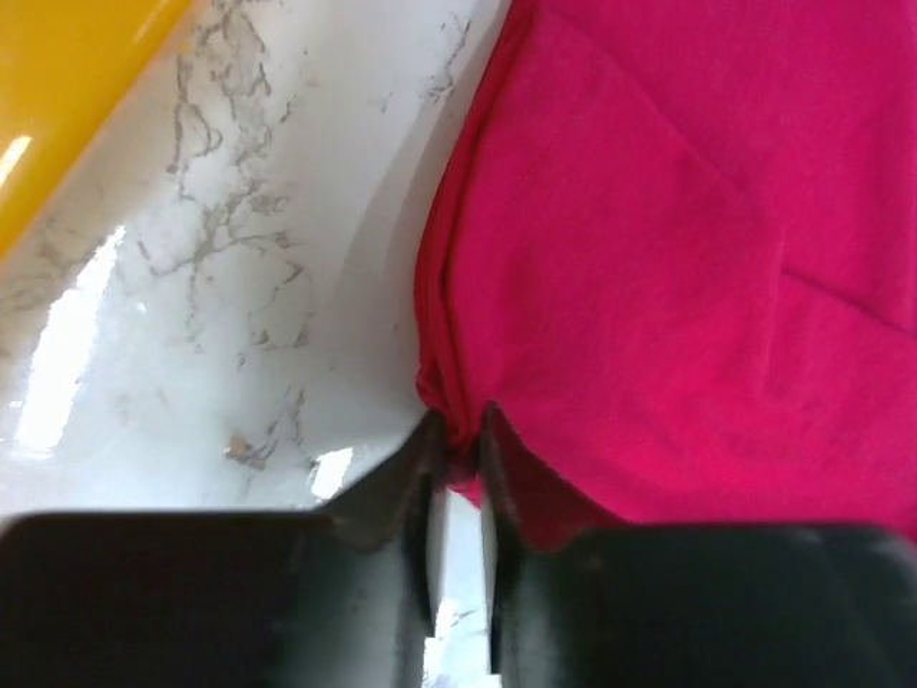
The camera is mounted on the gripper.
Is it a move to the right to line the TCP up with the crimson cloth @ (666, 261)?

yes

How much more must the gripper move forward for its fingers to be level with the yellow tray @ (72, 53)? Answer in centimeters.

Close to 1.9cm.

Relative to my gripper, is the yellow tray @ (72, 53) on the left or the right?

The yellow tray @ (72, 53)? left.

